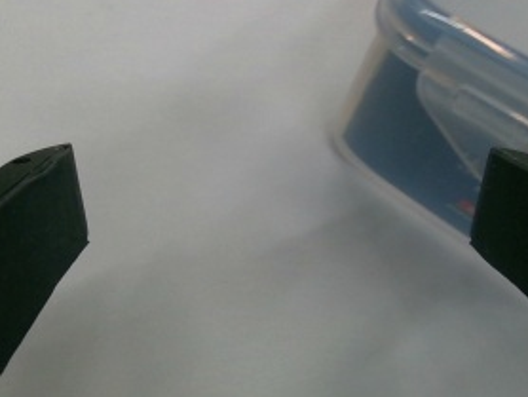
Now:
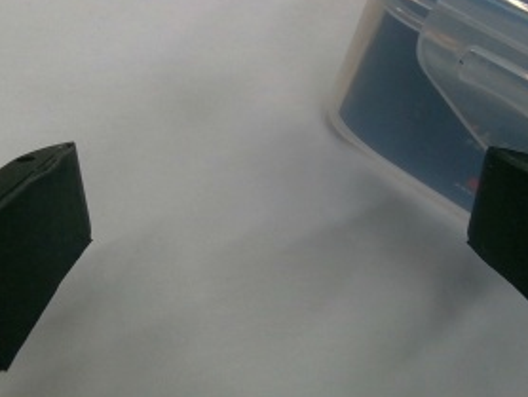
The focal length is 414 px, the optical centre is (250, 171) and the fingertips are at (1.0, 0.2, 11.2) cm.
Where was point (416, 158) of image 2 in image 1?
[413, 179]
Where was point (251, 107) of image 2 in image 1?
[261, 126]
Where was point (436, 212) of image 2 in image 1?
[429, 230]
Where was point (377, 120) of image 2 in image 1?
[377, 144]
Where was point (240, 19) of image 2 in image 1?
[253, 46]
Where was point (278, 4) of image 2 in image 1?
[289, 34]
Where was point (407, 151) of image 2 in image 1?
[404, 171]
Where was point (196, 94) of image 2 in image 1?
[209, 111]
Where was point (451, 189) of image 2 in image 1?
[443, 209]
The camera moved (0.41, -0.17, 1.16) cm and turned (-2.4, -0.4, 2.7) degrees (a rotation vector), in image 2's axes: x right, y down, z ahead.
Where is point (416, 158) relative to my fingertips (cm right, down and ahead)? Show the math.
In image 1: (413, 179)
Lens distortion: small
With the camera's turn undone = (413, 179) rotated by (2.4, 0.4, -2.7) degrees = (416, 154)
Parallax in y = 154 - 158 = -4 px, too small to triangulate
Depth by eye ≈ 12.2 cm
Right of the camera = (x - centre x) * depth / focal length = (416 - 250) * 12.2 / 414 = 4.9 cm
Down from the camera = (y - centre y) * depth / focal length = (158 - 171) * 12.2 / 414 = -0.4 cm
From the fingertips = (right, down, depth) - fingertips = (4.9, -0.4, 12.2) - (1.0, 0.2, 11.2) = (3.9, -0.6, 1.0) cm
Between the fingers? maybe
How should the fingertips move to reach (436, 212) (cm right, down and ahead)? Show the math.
In image 1: (429, 230)
Lens distortion: small
With the camera's turn undone = (429, 230) rotated by (2.4, 0.4, -2.7) degrees = (434, 204)
Parallax in y = 204 - 212 = -8 px, too small to triangulate
Depth by eye ≈ 12.8 cm
Right of the camera = (x - centre x) * depth / focal length = (436 - 250) * 12.8 / 414 = 5.8 cm
Down from the camera = (y - centre y) * depth / focal length = (212 - 171) * 12.8 / 414 = 1.3 cm
From the fingertips = (right, down, depth) - fingertips = (5.8, 1.3, 12.8) - (1.0, 0.2, 11.2) = (4.8, 1.1, 1.6) cm
Between the fingers? maybe
